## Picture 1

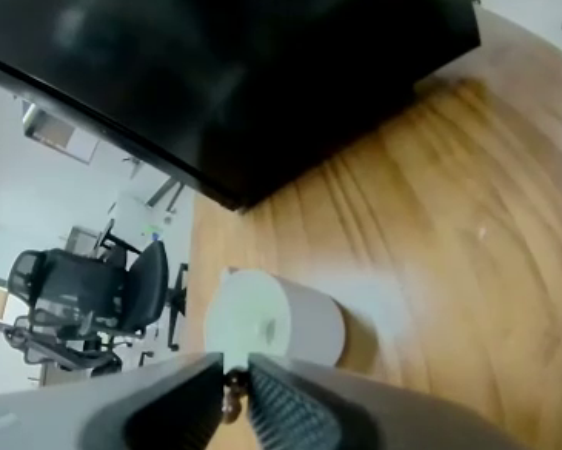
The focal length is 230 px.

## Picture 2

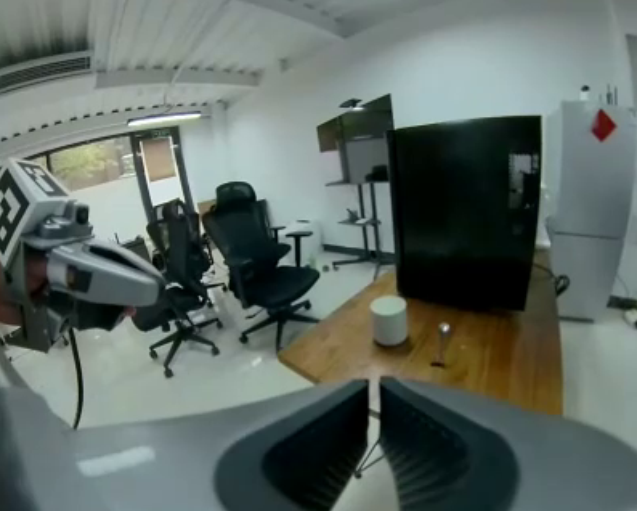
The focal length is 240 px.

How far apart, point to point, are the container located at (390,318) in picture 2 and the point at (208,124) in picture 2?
5.72 metres.
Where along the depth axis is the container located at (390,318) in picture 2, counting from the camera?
0.49 metres.
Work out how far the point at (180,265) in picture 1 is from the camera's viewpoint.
1.66 metres.
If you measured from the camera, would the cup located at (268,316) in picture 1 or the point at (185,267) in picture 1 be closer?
The cup located at (268,316) in picture 1.
